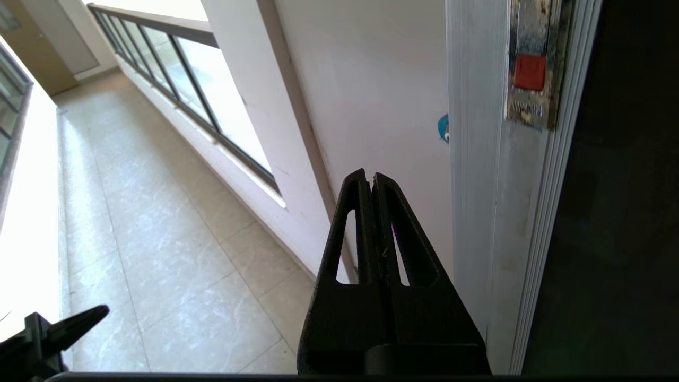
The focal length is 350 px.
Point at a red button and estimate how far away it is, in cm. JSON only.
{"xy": [531, 71], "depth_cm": 15.2}
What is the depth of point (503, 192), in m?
0.210
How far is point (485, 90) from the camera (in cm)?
18.6
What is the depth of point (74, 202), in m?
3.270
